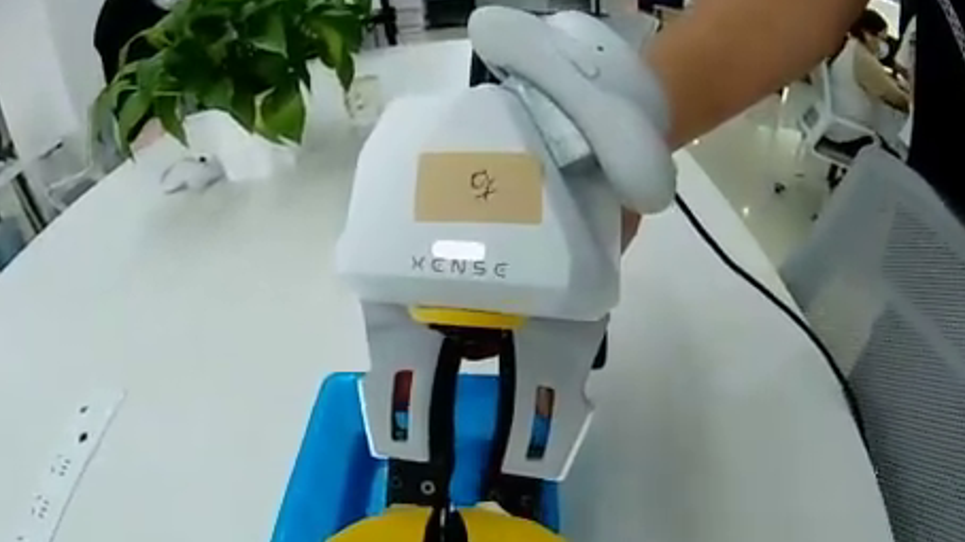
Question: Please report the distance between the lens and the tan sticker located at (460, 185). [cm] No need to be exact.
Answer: 9 centimeters

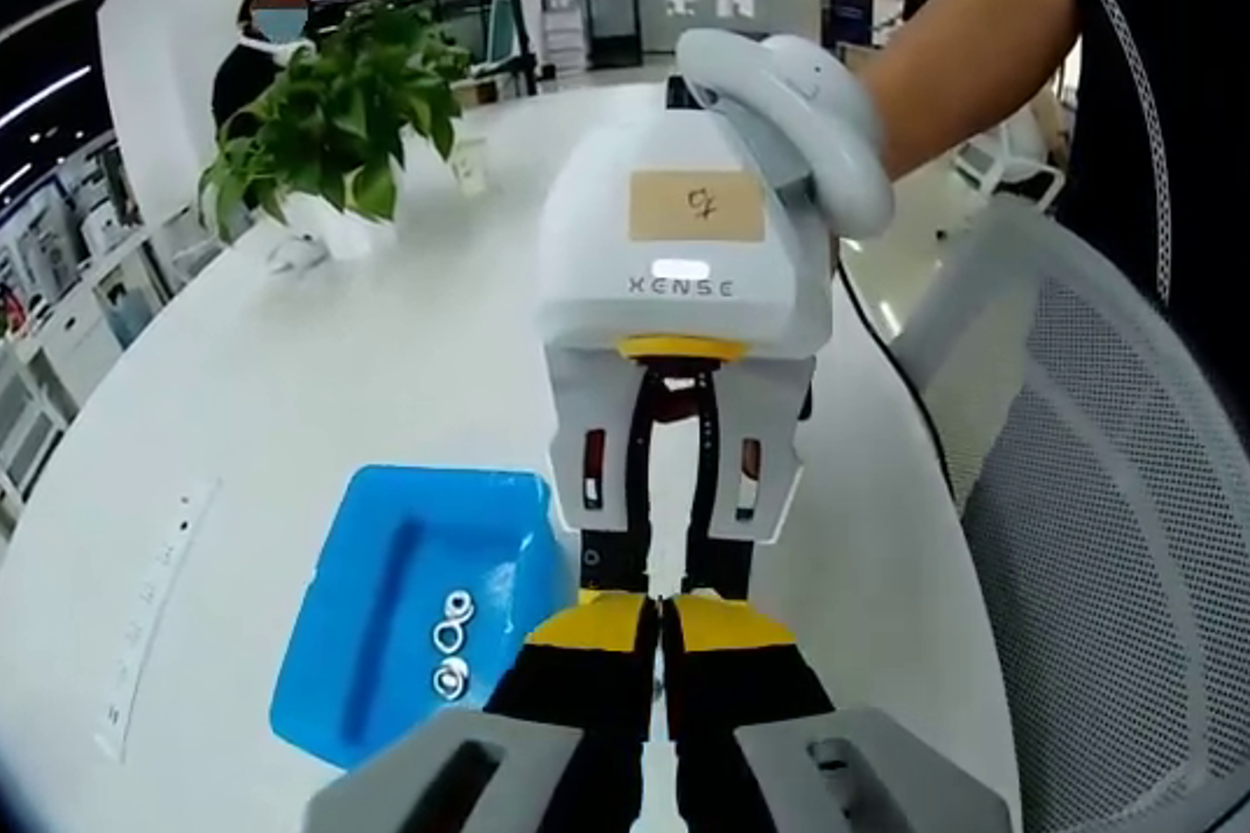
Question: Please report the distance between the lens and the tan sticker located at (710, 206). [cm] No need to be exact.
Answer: 9 centimeters

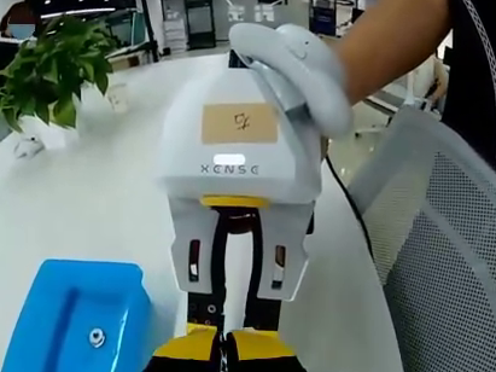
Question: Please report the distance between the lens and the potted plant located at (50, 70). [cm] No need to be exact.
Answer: 36 centimeters

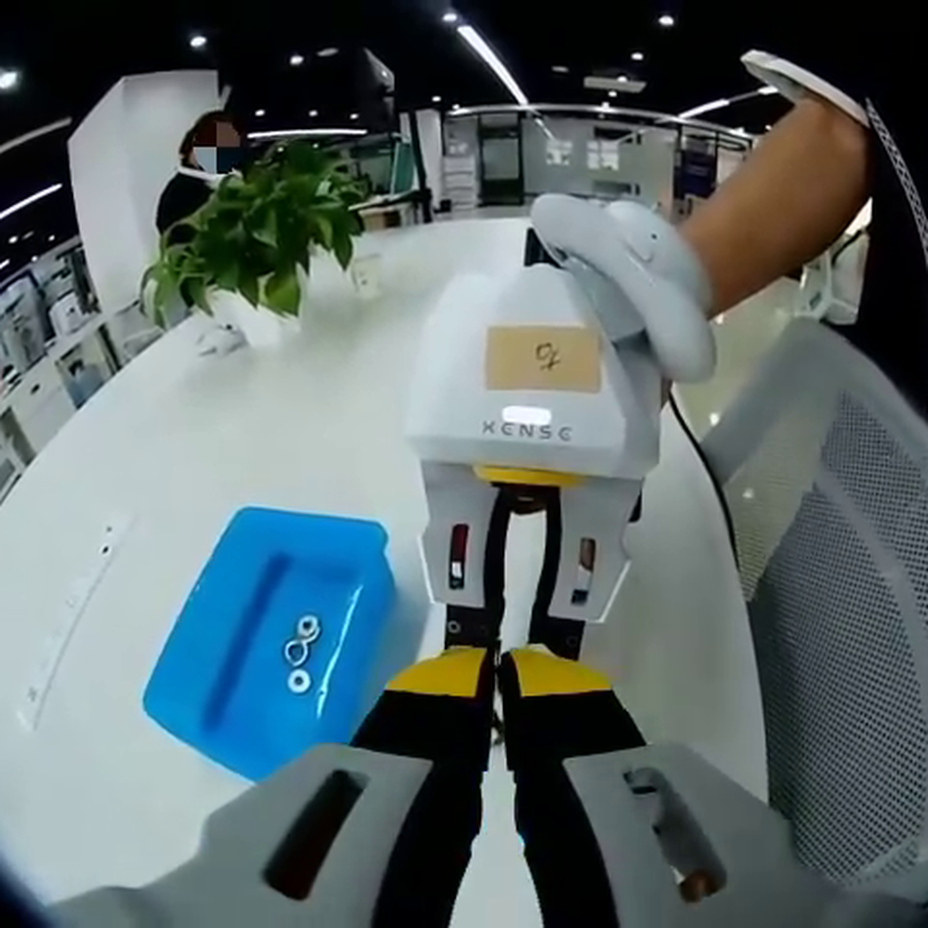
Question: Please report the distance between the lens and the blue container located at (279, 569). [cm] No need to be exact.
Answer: 27 centimeters

